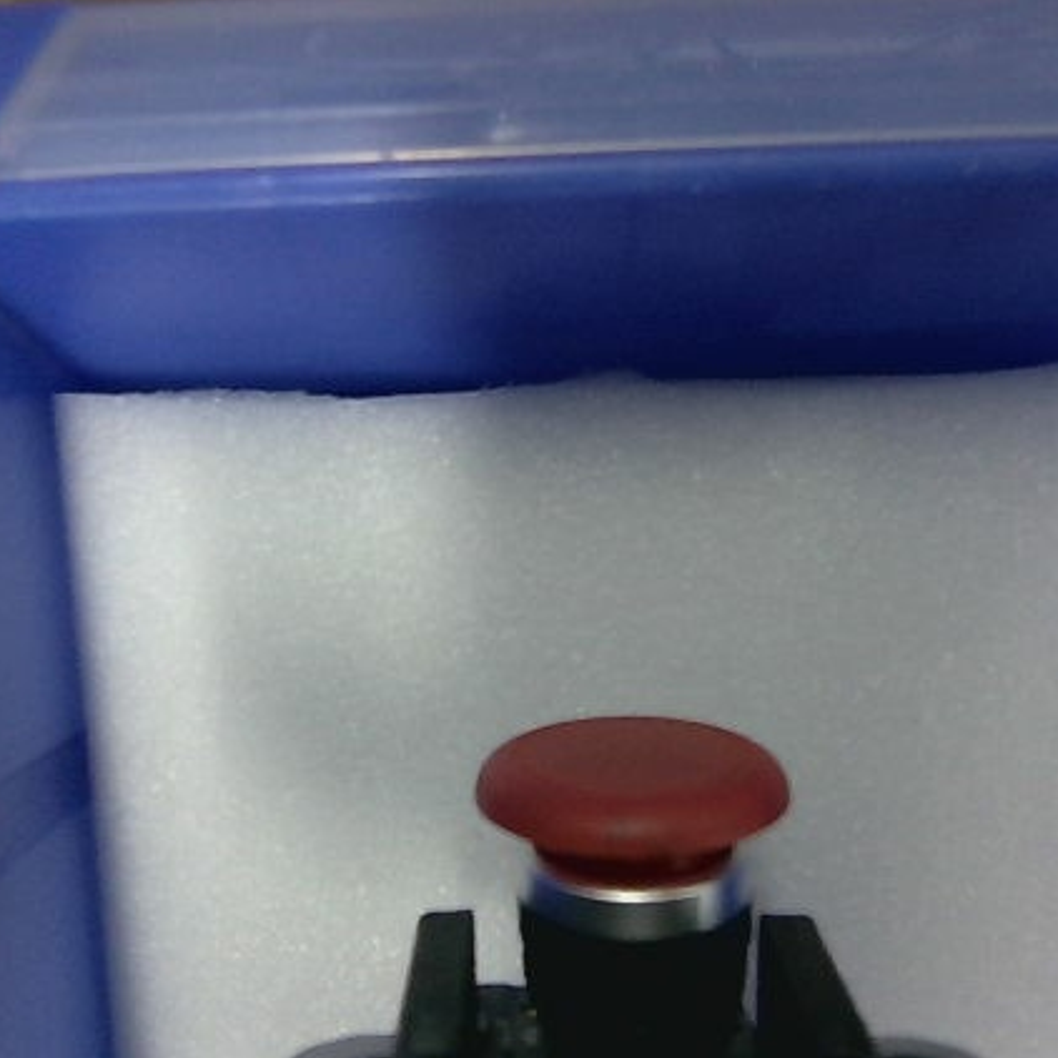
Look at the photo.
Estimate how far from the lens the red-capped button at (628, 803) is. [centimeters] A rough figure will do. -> About 14 cm
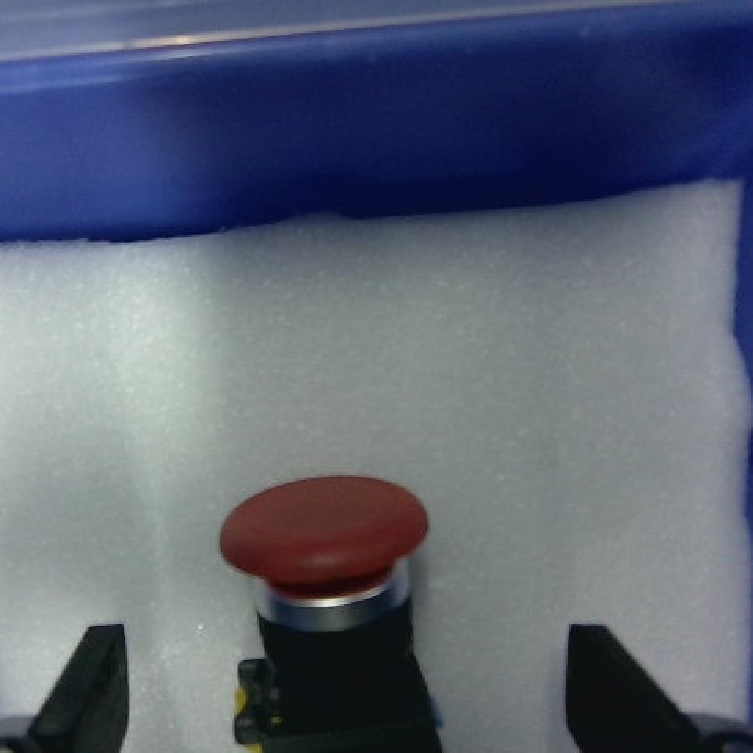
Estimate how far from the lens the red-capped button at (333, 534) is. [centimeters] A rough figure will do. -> About 13 cm
